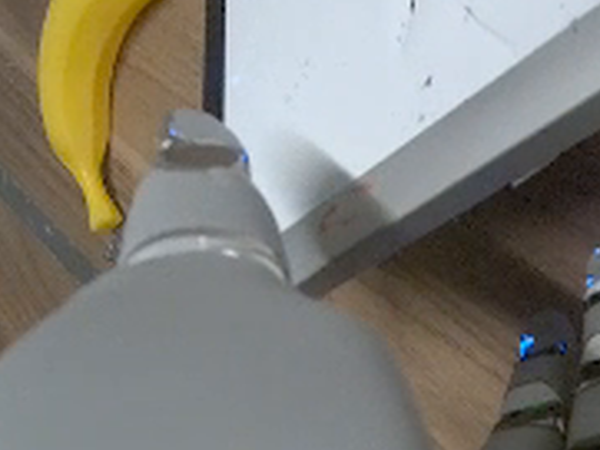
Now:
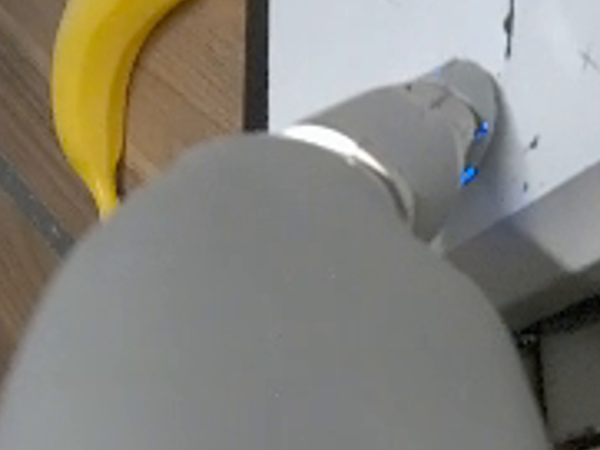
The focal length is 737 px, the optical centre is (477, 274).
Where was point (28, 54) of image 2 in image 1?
[18, 63]
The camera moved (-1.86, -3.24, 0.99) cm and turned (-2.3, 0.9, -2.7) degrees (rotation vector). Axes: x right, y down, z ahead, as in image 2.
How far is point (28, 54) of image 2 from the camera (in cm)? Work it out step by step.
Match in image 1: (18, 63)
Lens distortion: small, but non-square pixels can throw off triangulation
Depth by eye ≈ 45.0 cm
